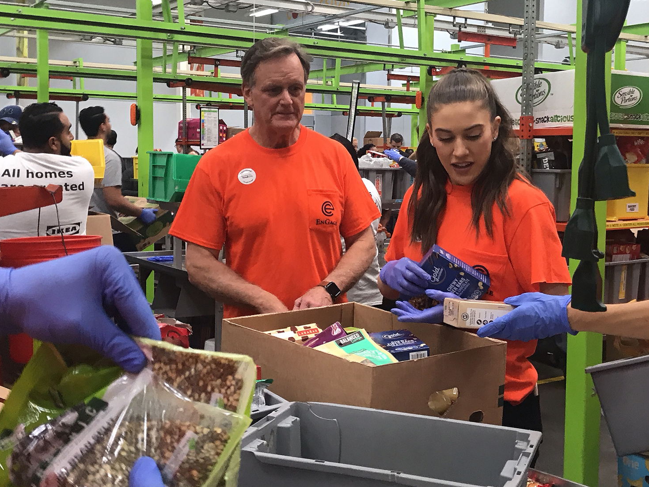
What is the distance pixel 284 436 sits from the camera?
4.53 ft

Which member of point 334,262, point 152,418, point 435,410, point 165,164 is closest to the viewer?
point 152,418

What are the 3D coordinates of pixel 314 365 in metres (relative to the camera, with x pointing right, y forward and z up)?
(-0.02, 1.53, -0.26)

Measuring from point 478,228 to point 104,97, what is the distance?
10.4 m

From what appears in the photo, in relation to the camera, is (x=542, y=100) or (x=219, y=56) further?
(x=219, y=56)

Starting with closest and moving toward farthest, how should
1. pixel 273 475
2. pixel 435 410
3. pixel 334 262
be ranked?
pixel 273 475 < pixel 435 410 < pixel 334 262

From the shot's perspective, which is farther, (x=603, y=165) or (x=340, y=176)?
(x=340, y=176)

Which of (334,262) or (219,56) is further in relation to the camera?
(219,56)

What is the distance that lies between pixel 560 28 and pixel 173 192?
200 inches

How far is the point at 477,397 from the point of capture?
1.58 meters

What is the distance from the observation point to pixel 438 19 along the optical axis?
9.33m

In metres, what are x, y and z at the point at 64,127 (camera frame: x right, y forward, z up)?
(-1.66, 4.61, 0.74)

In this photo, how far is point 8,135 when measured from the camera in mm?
4737

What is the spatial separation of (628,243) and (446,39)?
12849 millimetres

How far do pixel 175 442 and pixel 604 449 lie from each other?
3.90 metres

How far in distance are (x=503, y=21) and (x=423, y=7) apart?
1283 millimetres

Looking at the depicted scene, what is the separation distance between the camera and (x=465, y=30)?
9423 millimetres

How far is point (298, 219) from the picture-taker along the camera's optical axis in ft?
8.01

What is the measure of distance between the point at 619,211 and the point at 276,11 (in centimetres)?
737

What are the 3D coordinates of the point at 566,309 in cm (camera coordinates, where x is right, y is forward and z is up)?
(55, 159, -15)

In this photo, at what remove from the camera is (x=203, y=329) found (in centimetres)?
482

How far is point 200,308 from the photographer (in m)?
4.74

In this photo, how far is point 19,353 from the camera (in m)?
2.33
